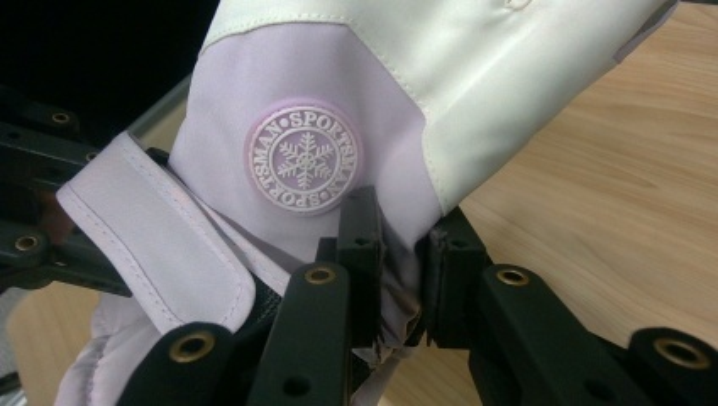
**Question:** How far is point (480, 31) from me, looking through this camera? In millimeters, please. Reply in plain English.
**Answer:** Relative to the camera, point (480, 31) sits at a depth of 87 mm.

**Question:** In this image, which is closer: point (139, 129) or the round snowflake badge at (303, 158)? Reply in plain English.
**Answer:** Of point (139, 129) and the round snowflake badge at (303, 158), the camera is closer to the round snowflake badge at (303, 158).

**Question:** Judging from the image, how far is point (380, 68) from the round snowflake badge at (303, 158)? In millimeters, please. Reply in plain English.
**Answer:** The actual distance between point (380, 68) and the round snowflake badge at (303, 158) is close to 30 mm.

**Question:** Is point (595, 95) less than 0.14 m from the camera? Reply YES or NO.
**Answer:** NO

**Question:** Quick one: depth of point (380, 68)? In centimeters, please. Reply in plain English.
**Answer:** Point (380, 68) appears at a camera distance of 9.2 cm.

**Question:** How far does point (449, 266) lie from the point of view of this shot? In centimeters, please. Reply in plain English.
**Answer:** In this image, the depth of point (449, 266) is roughly 7.8 cm.

